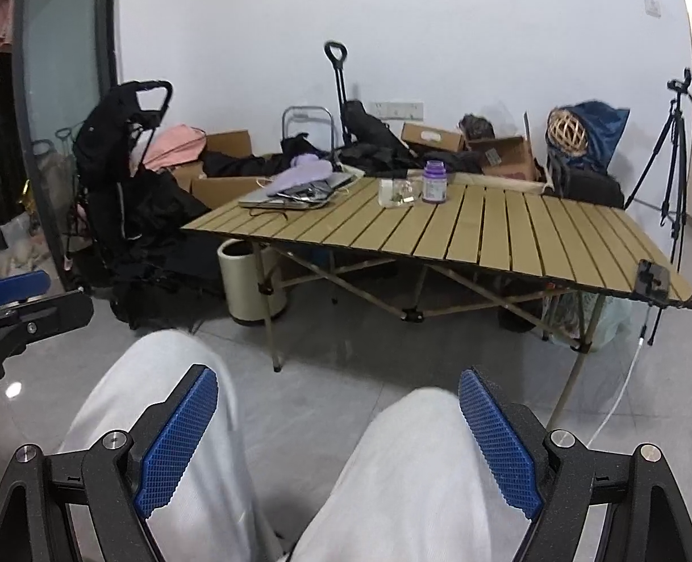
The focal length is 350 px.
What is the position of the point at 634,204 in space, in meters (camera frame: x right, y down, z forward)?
(1.301, -0.332, 1.151)

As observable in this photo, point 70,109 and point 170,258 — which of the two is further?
point 70,109

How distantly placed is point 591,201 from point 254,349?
4.110 ft

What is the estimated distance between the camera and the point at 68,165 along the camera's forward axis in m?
1.393

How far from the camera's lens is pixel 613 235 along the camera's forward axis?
0.663 meters

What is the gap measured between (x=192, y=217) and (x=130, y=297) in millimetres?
392

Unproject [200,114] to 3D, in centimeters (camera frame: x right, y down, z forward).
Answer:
(-89.5, -102.9, 186.6)

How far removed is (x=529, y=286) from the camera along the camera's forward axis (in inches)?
25.57

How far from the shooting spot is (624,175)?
117.2cm

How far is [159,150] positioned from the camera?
1.633 metres

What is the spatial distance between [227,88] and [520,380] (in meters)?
2.020

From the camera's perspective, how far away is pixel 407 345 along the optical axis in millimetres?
1133

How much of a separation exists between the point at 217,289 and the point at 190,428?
1250 mm

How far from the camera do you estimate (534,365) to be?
0.985 metres

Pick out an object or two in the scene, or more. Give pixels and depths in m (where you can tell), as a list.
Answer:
- glass door [59, 85]
- laptop [287, 198]: 0.876 m
- slatted folding table [514, 238]: 0.662 m
- purple-lidded jar [434, 181]: 0.834 m
- tripod [673, 159]
- phone [651, 279]

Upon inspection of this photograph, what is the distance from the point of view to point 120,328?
4.215ft

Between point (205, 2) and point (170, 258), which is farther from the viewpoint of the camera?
point (205, 2)

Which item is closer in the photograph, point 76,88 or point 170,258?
point 170,258
